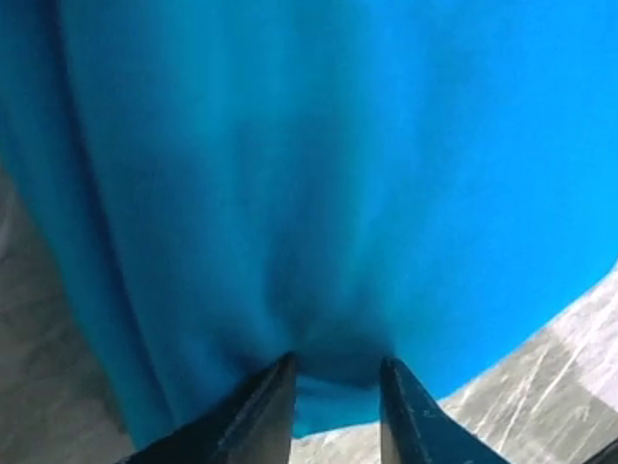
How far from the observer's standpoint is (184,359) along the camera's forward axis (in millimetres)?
118

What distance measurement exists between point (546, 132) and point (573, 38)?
21mm

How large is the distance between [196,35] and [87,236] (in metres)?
0.032

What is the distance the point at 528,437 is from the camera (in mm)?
314

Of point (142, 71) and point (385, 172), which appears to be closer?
point (142, 71)

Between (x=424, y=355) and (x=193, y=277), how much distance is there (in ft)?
0.259

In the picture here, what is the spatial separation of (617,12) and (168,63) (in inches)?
4.16

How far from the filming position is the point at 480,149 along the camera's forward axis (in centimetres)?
14.3

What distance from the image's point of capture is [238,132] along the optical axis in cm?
10.6

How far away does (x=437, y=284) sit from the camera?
0.515 ft

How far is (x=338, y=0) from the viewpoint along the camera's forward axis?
0.104m

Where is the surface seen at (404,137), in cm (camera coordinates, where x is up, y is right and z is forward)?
(1.7, 1.8, 12.8)

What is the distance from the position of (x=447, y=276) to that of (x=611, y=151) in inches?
2.42

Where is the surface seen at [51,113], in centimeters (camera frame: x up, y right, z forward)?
(1.5, -3.2, 8.8)

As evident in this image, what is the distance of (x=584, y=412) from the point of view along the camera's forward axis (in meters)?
0.362

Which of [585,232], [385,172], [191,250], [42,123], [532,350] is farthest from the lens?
[532,350]

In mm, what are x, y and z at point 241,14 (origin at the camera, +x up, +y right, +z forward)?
(30, -9, 97)

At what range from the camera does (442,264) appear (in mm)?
155

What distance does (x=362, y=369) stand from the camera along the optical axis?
153mm

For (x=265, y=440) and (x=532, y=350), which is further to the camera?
(x=532, y=350)

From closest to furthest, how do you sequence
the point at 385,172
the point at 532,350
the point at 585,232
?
1. the point at 385,172
2. the point at 585,232
3. the point at 532,350

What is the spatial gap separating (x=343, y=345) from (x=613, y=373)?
0.266 metres

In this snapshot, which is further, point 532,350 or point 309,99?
point 532,350
